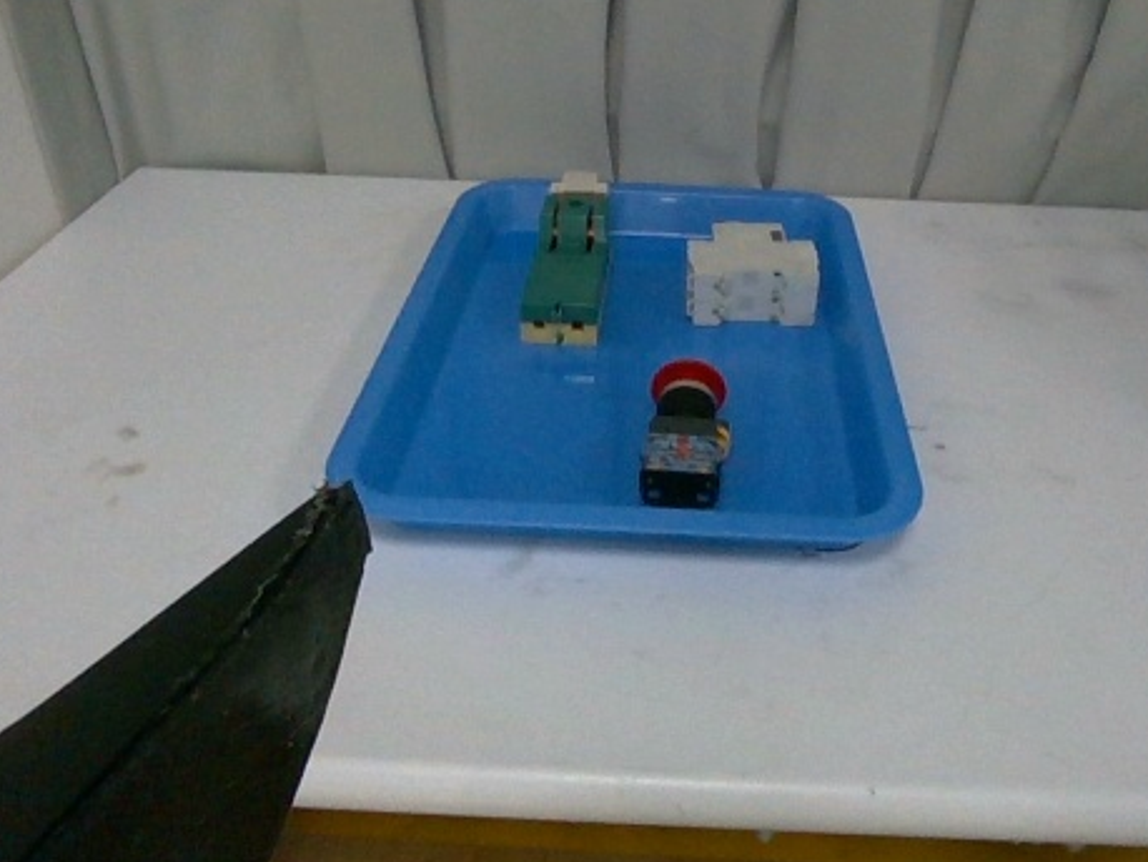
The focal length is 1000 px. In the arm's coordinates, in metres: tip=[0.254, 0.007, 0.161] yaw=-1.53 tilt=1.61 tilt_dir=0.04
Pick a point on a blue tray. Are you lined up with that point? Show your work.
Blue tray: at (467, 437)
Where the gripper would land, going straight down: below the image
Error right in the image ~ -0.099 m
Error up in the image ~ 0.334 m
Image right, in the arm's axes = (cos(yaw), sin(yaw)) = (cos(-1.53), sin(-1.53)) = (0.041, -0.999)
Image up, in the arm's axes = (-sin(yaw), cos(yaw)) = (0.999, 0.041)
Move = error right * image right + error up * image up = -0.099 * (0.041, -0.999) + 0.334 * (0.999, 0.041) = (0.330, 0.113) m
Target = tip + move = (0.254, 0.007) + (0.330, 0.113) = (0.584, 0.120) m
Distance to move = sqrt(0.330**2 + 0.113**2) = 0.349 m
Lined up (within 0.02 m)? 0.349 >= 0.02, so no
